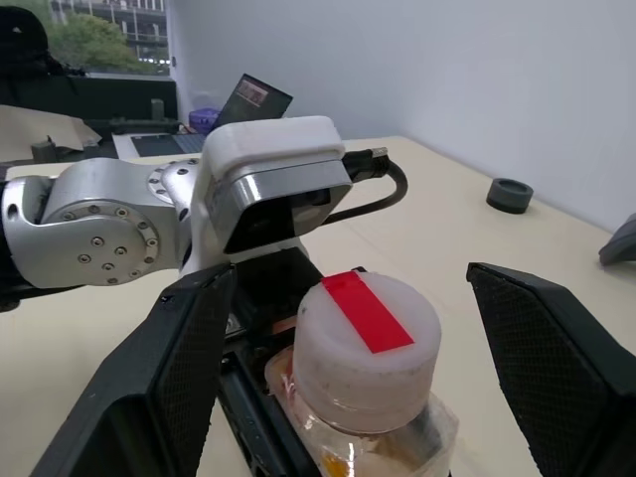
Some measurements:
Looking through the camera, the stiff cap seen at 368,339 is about 9.3 cm away.
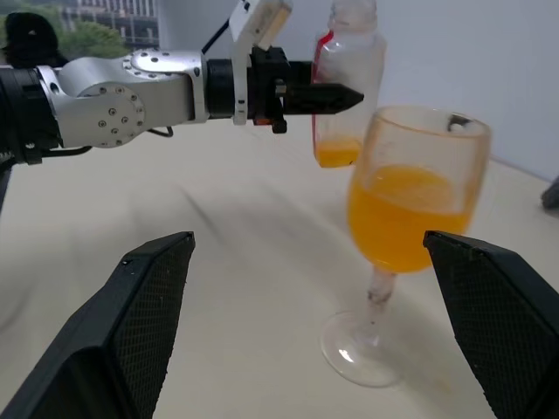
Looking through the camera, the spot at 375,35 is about 27.6 cm away.
